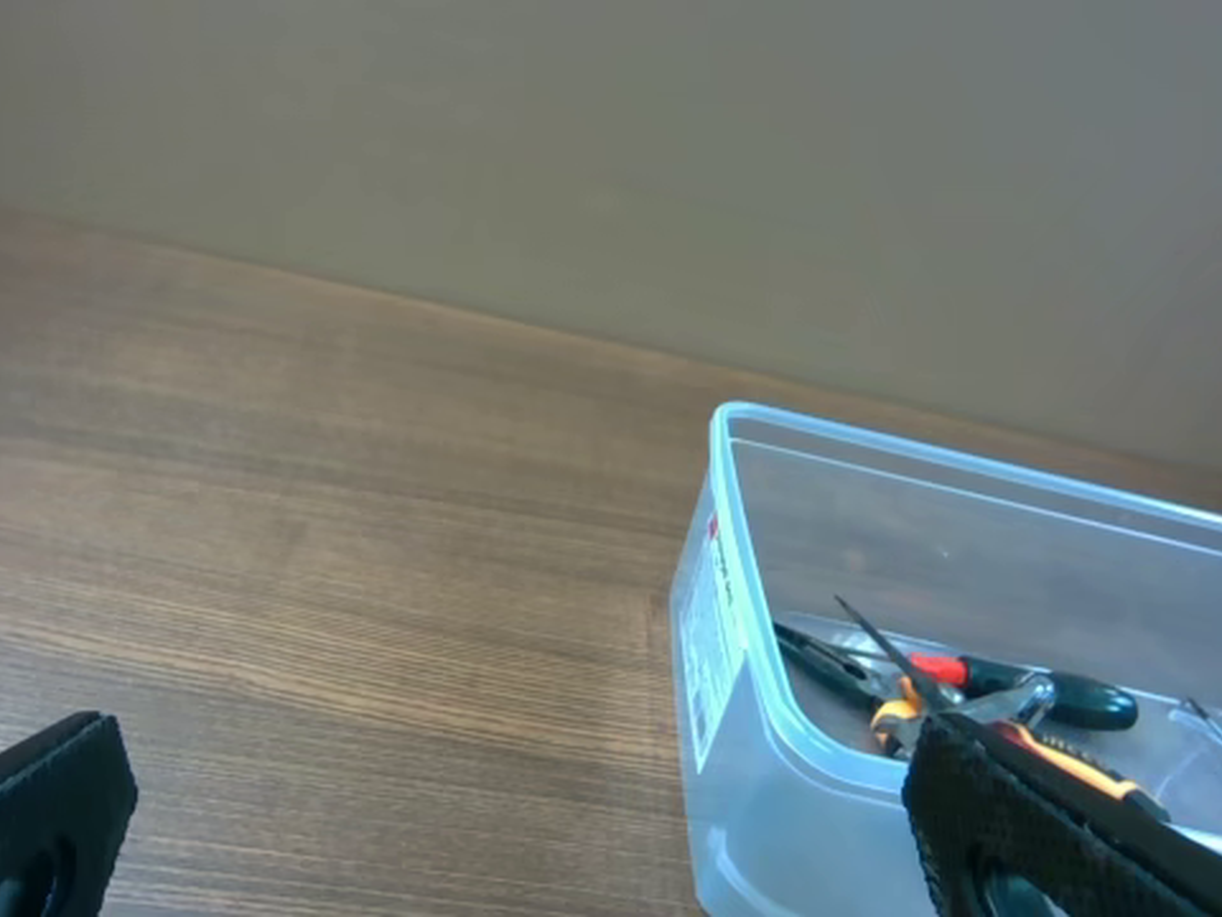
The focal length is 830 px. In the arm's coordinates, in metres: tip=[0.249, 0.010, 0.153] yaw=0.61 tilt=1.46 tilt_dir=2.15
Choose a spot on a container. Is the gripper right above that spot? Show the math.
Container: pixel (1001, 561)
Going straight down, the gripper lands: below the picture
Error right in the picture ≈ 0.237 m
Error up in the picture ≈ 0.216 m
Picture right, in the arm's axes = (cos(yaw), sin(yaw)) = (cos(0.61), sin(0.61)) = (0.820, 0.573)
Picture up, in the arm's axes = (-sin(yaw), cos(yaw)) = (-0.573, 0.820)
Move = error right × picture right + error up × picture up = 0.237 × (0.820, 0.573) + 0.216 × (-0.573, 0.820) = (0.071, 0.313) m
Target = tip + move = (0.249, 0.010) + (0.071, 0.313) = (0.320, 0.323) m
Distance to move = √(0.071² + 0.313²) = 0.321 m
Lined up (within 0.02 m)? 0.321 ≥ 0.02, so no
